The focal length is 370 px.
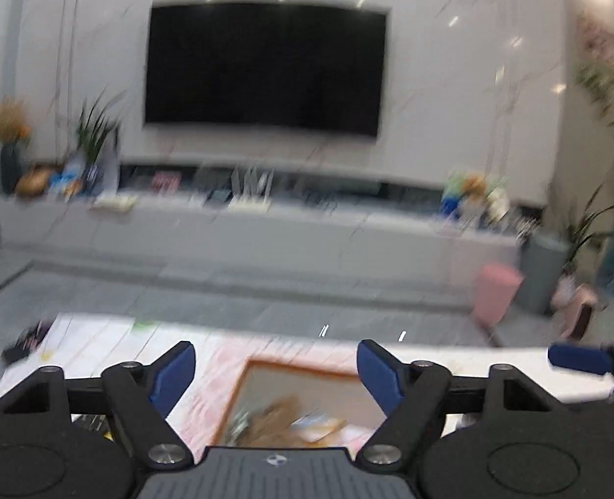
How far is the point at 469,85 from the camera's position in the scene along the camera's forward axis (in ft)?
5.59

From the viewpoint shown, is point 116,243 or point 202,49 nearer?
point 202,49

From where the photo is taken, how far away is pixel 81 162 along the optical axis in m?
1.76

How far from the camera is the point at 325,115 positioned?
1.69 metres

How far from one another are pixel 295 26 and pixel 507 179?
1.42 meters

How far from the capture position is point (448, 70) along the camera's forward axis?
1679 mm

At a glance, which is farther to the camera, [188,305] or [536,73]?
[536,73]

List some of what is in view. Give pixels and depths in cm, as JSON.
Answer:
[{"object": "long TV cabinet", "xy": [255, 227], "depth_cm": 172.4}, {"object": "pink stool", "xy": [496, 293], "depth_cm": 146.2}, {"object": "wall TV", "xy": [265, 69], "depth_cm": 160.4}]

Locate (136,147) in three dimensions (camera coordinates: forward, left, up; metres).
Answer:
(1.827, 0.929, 0.573)

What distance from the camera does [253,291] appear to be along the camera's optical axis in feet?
5.28

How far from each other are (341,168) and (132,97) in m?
1.19

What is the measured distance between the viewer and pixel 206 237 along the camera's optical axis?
1.74 metres

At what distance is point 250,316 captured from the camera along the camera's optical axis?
1.43 metres

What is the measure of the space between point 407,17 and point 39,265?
232.9 cm

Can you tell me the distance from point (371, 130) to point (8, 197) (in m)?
2.13

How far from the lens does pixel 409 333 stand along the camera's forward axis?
1.42 m

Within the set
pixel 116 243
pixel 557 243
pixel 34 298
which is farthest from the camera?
pixel 116 243

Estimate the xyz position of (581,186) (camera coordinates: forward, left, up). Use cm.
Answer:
(189.2, -181.0, 42.1)
